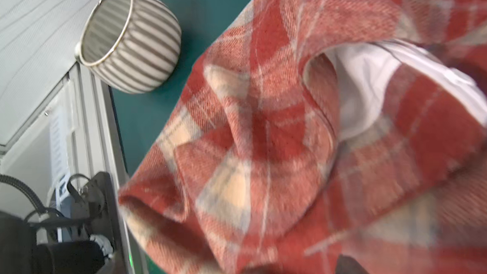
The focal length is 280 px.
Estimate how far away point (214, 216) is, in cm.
18.1
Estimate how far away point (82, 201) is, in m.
0.328
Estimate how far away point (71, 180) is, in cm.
35.1
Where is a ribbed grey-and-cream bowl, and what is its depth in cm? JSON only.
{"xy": [133, 46], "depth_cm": 27.3}
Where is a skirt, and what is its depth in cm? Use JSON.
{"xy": [379, 176], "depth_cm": 15.6}
